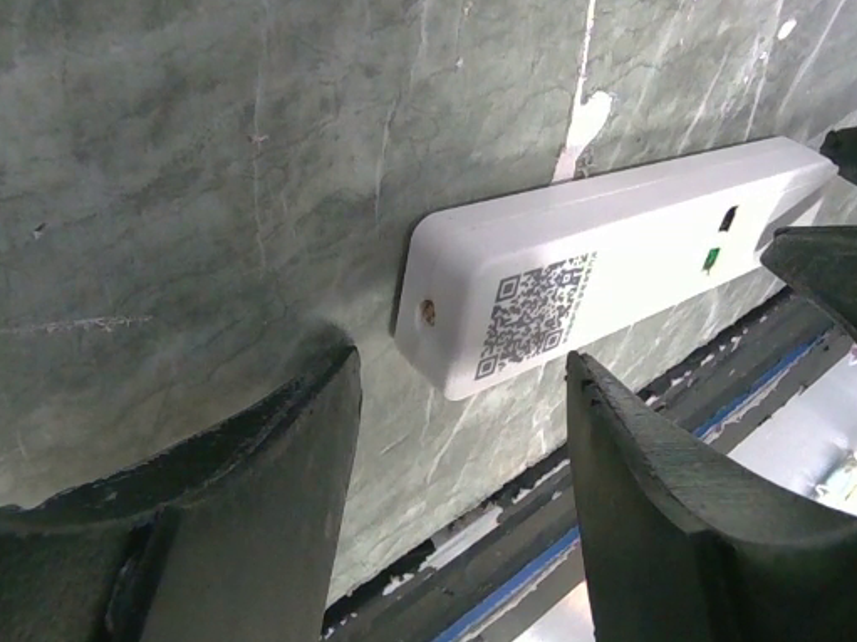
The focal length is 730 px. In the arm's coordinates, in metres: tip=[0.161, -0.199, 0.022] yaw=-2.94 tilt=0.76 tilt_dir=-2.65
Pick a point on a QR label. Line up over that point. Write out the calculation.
QR label: pixel (537, 294)
Spot straight below the gripper: (459, 365)
Offset right in the picture ≈ 0.017 m
Offset up in the picture ≈ 0.013 m
Picture right, in the arm's axes = (cos(yaw), sin(yaw)) = (cos(-2.94), sin(-2.94)) = (-0.980, -0.200)
Picture up, in the arm's axes = (-sin(yaw), cos(yaw)) = (0.200, -0.980)
Move = offset right × picture right + offset up × picture up = 0.017 × (-0.980, -0.200) + 0.013 × (0.200, -0.980) = (-0.014, -0.016) m
Goal = tip + move = (0.161, -0.199) + (-0.014, -0.016) = (0.147, -0.215) m
Distance to move = √((-0.014)² + (-0.016)²) = 0.021 m
Lined up before moving (within 0.02 m)? 0.021 ≥ 0.02, so no
